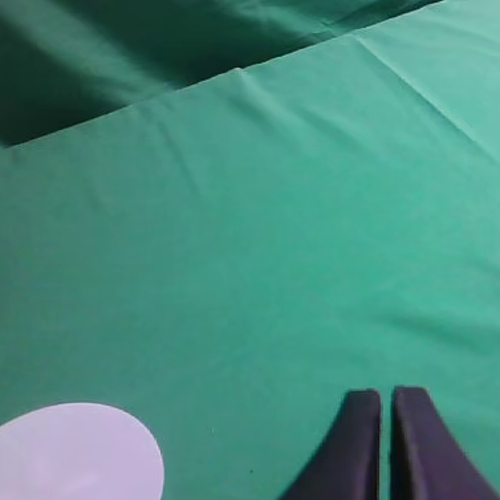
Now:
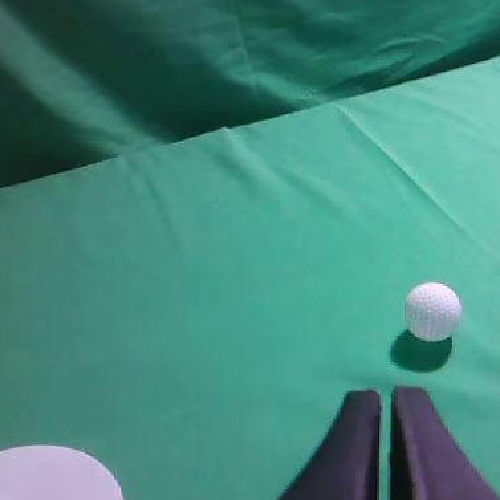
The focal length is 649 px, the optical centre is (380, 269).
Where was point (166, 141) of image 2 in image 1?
[177, 86]
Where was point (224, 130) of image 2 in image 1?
[237, 71]
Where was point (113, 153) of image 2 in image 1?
[124, 102]
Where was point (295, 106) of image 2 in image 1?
[308, 40]
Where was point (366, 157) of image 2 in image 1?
[387, 88]
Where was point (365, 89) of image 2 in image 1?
[382, 17]
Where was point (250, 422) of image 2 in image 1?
[283, 370]
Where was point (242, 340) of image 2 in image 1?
[269, 287]
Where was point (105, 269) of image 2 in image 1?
[125, 223]
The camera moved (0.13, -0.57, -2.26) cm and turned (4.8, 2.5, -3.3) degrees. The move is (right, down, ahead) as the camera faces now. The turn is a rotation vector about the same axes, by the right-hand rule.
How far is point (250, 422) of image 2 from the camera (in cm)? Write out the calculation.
Match in image 1: (283, 370)
Lens distortion: small
Corrected for the turn = (283, 370) rotated by (-4.8, -2.5, 3.3) degrees = (245, 421)
Parallax in x = 245 − 250 = -5 px, too small to triangulate
Depth ≈ 38.6 cm
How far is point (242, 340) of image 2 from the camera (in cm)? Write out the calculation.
Match in image 1: (269, 287)
Lens distortion: small
Corrected for the turn = (269, 287) rotated by (-4.8, -2.5, 3.3) degrees = (236, 335)
Parallax in x = 236 − 242 = -6 px, too small to triangulate
Depth ≈ 43.4 cm
